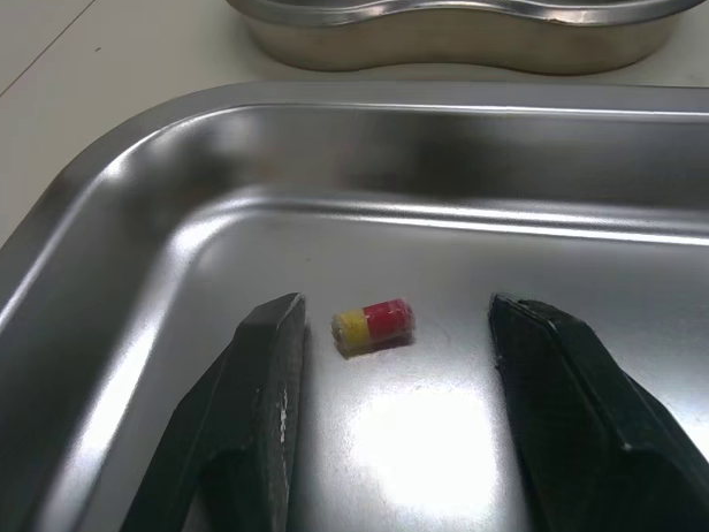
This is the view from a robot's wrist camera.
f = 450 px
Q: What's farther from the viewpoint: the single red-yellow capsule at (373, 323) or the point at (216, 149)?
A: point at (216, 149)
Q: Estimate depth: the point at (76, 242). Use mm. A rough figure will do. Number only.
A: 104
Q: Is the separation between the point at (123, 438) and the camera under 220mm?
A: yes
